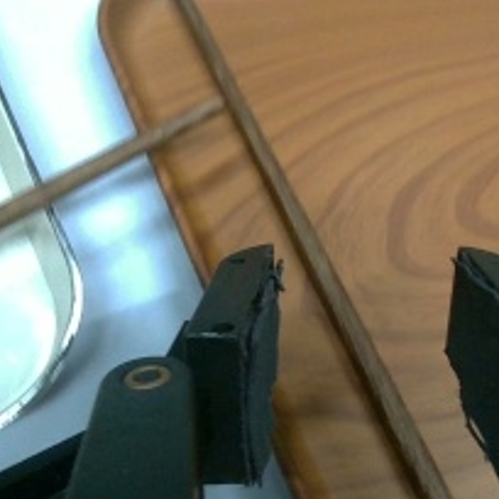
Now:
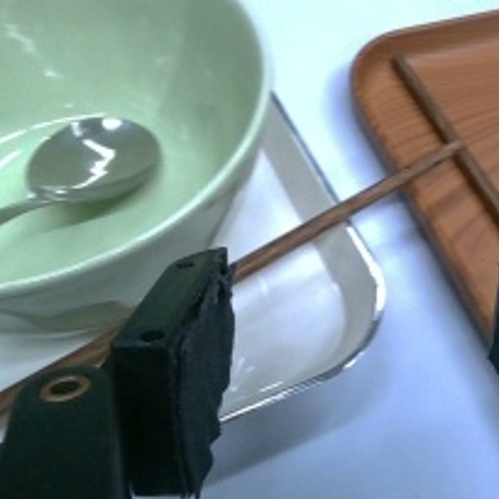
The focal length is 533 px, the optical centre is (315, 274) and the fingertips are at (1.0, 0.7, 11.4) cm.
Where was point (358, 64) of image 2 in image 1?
out of view
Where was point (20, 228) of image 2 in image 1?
out of view
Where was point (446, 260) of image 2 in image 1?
[198, 253]
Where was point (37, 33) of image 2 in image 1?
out of view
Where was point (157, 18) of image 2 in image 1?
out of view
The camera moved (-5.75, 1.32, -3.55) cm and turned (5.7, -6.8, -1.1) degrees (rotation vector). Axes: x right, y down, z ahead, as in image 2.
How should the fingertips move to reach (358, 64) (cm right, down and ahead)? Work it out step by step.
In image 1: out of view, so can't triangulate
Estimated depth: about 21.2 cm
Right of the camera = (x - centre x) * depth / focal length = (358 - 315) * 21.2 / 533 = 1.7 cm
Down from the camera = (y - centre y) * depth / focal length = (64 - 274) * 21.2 / 533 = -8.4 cm
From the fingertips = (right, down, depth) - fingertips = (1.7, -8.4, 21.2) - (1.0, 0.7, 11.4) = (0.7, -9.1, 9.8) cm
Would the fingertips close on that exact spot? no
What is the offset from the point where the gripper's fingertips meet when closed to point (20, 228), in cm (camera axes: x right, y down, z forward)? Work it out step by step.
In image 1: out of view, so can't triangulate
Estimated depth: about 16.8 cm
Right of the camera = (x - centre x) * depth / focal length = (20 - 315) * 16.8 / 533 = -9.3 cm
Down from the camera = (y - centre y) * depth / focal length = (228 - 274) * 16.8 / 533 = -1.4 cm
From the fingertips = (right, down, depth) - fingertips = (-9.3, -1.4, 16.8) - (1.0, 0.7, 11.4) = (-10.3, -2.1, 5.4) cm
Would the fingertips close on that exact spot? no
